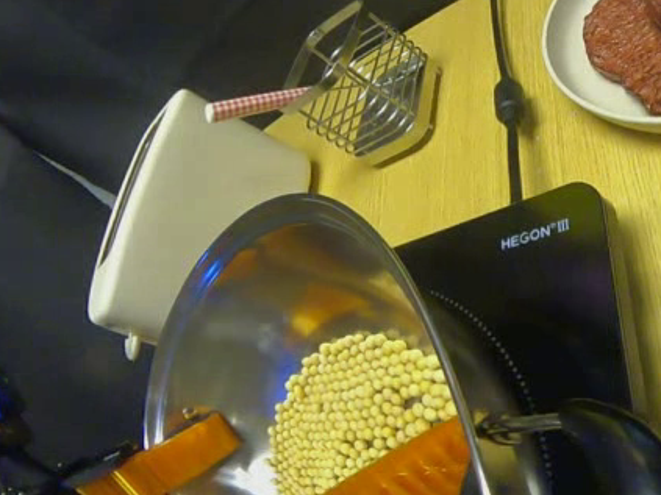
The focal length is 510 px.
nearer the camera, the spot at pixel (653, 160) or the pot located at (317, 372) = spot at pixel (653, 160)
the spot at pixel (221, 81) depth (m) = 0.617
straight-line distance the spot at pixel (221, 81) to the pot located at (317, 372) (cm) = 48.2
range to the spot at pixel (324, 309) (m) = 0.254
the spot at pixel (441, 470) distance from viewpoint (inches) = 4.4
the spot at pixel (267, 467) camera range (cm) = 28.7
